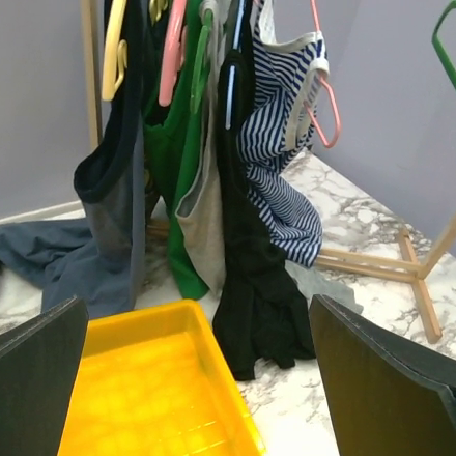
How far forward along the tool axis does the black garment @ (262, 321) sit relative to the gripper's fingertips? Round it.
Around 21 cm.
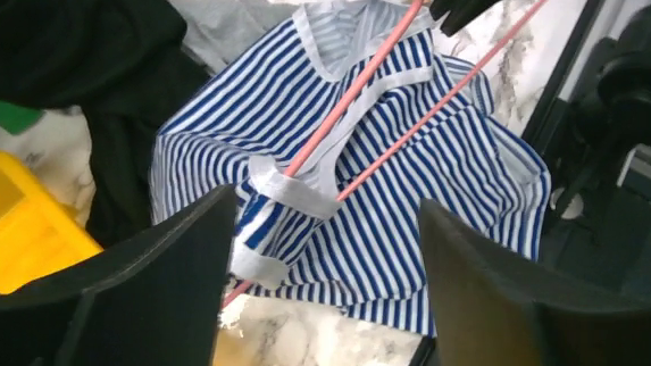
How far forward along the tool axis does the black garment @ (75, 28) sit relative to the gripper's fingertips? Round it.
Around 17 cm.
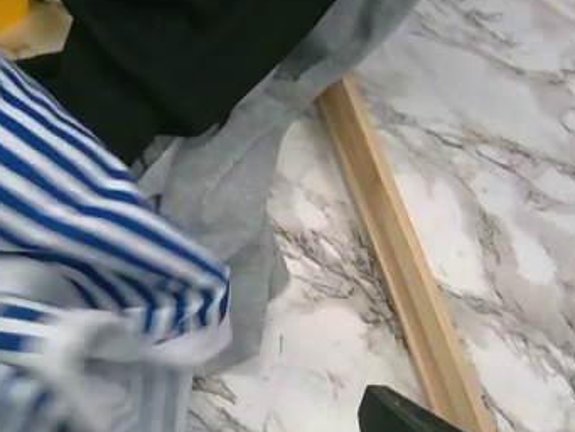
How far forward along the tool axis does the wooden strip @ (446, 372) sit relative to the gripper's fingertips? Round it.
Around 15 cm.
